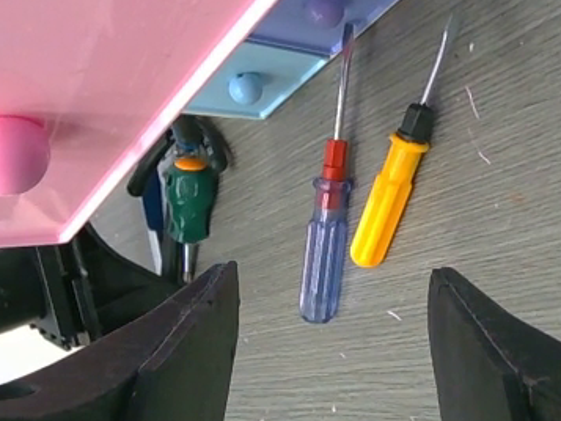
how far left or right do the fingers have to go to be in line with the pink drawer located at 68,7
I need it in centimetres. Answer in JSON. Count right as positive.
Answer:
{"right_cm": -4.5}
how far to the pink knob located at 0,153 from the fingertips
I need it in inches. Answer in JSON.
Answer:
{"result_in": 3.1}
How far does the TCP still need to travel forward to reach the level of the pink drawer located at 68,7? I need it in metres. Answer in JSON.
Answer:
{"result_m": 0.012}
